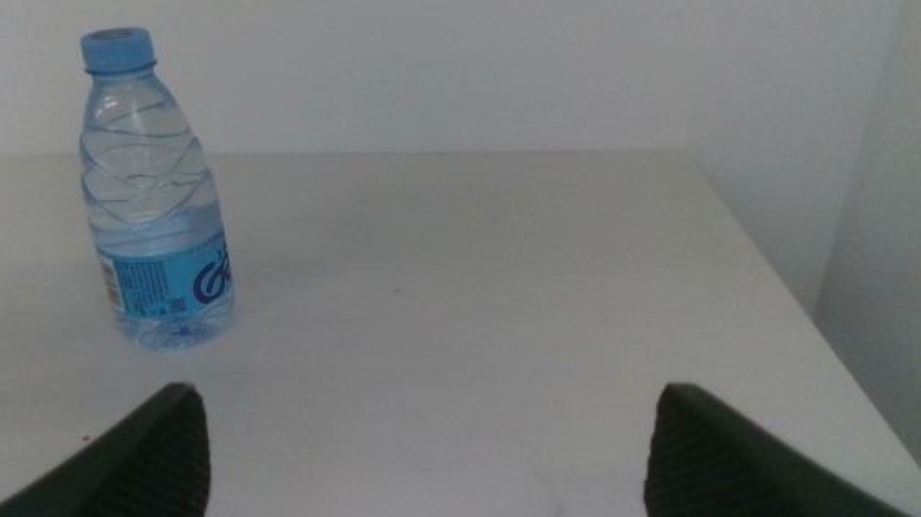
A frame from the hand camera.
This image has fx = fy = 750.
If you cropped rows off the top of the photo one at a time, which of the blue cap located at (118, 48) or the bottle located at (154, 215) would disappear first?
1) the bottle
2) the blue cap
2)
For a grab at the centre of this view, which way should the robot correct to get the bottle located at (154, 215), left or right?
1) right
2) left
2)
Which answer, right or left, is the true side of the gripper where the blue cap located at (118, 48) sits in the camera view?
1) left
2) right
1)
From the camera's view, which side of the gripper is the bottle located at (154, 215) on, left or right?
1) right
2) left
2)
